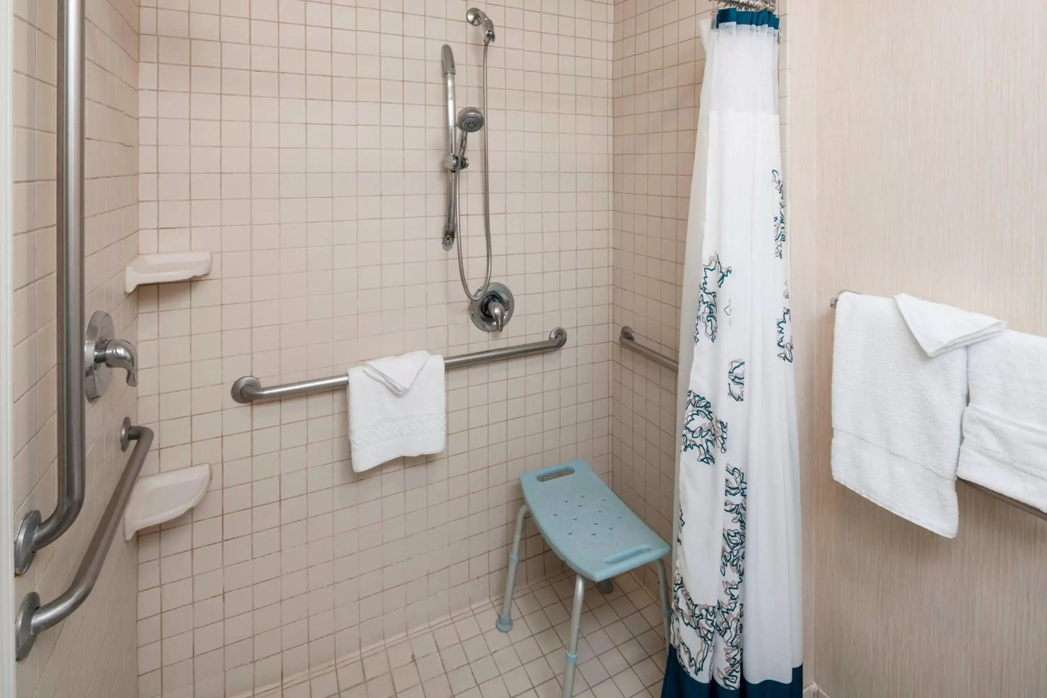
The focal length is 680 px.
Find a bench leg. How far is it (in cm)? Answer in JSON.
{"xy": [512, 576], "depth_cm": 213.2}
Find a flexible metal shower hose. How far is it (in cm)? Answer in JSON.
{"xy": [486, 198], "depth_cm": 200.1}
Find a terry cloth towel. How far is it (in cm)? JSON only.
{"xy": [895, 414], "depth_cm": 142.5}
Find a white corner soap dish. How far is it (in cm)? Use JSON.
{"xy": [165, 268], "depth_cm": 160.7}
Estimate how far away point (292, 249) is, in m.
1.832
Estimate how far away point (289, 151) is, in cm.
179.3
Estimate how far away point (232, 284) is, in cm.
177.5
